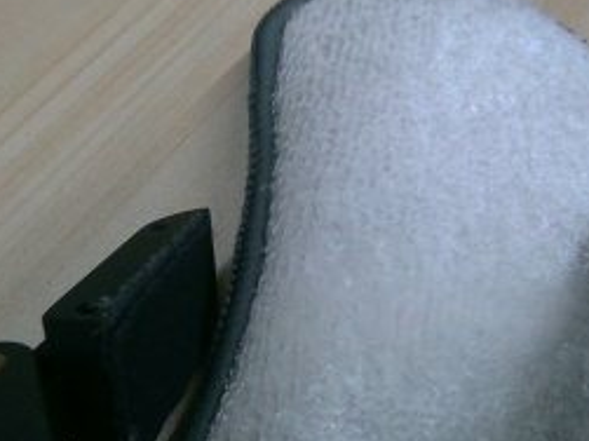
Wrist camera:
Can you see whether the white fleecy insole at (449, 266) or the point at (12, 125) is farther from the camera? Use a full sentence.
Measured from the camera, the farther of the white fleecy insole at (449, 266) and the point at (12, 125) is the point at (12, 125).
Estimate the distance between the camera and the point at (381, 73). Use a full sentence.
From the lens, the point at (381, 73) is about 11.2 cm away.
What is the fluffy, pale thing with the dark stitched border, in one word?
Insole
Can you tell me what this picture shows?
A close-up of a fuzzy, whitish pad with dark stitched edging, with a black gripper finger beside it.
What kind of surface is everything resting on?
It's a light surface with a wood grain.
